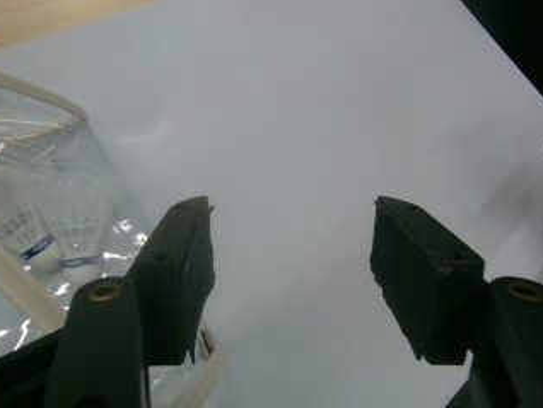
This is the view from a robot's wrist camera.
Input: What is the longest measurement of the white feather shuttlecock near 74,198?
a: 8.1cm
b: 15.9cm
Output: a
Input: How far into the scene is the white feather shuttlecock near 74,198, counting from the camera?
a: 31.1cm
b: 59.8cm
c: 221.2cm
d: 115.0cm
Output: a
